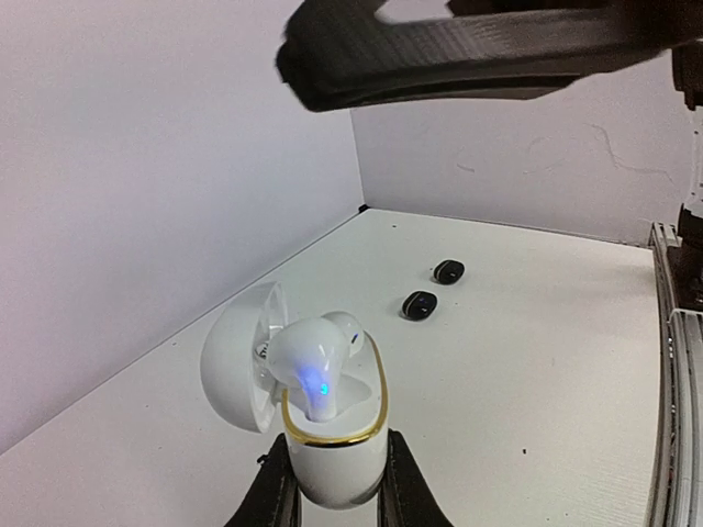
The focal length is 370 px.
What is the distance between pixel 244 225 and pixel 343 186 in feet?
1.045

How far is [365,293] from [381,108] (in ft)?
1.592

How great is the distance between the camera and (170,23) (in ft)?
1.643

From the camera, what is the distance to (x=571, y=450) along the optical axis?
11.43 inches

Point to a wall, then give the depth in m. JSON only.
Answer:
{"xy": [132, 198], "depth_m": 0.531}

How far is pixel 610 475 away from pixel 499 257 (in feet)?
1.500

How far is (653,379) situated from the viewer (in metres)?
0.326

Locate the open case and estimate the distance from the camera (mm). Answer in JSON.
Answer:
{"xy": [330, 462], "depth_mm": 63}

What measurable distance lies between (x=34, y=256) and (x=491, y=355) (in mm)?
653

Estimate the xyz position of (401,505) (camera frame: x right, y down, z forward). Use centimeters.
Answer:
(1.2, 4.8, 6.0)

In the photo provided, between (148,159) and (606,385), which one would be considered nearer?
(606,385)

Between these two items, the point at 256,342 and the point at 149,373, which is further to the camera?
the point at 149,373

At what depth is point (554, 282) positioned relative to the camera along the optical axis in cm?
54.9

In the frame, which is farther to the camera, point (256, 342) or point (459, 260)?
point (459, 260)

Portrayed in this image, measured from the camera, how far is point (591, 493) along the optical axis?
242mm

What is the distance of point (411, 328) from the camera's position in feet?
1.719

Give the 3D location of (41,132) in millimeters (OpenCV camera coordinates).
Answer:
(-425, -176, 391)

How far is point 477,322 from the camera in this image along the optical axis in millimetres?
507

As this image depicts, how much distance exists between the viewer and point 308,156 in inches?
32.40
